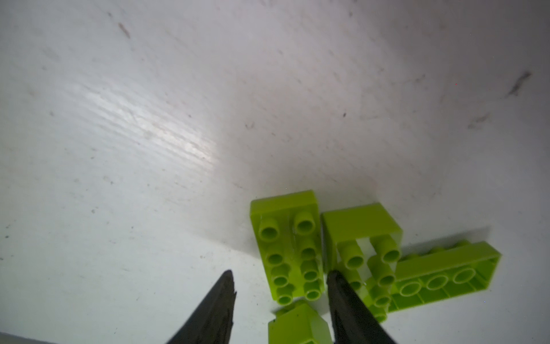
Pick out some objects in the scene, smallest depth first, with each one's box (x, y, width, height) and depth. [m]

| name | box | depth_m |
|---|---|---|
| green toy building block | [321, 203, 81, 119] | 0.087 |
| green toy building block | [250, 190, 75, 115] | 0.091 |
| green toy building block | [388, 240, 113, 72] | 0.110 |
| green toy building block | [268, 300, 65, 44] | 0.123 |

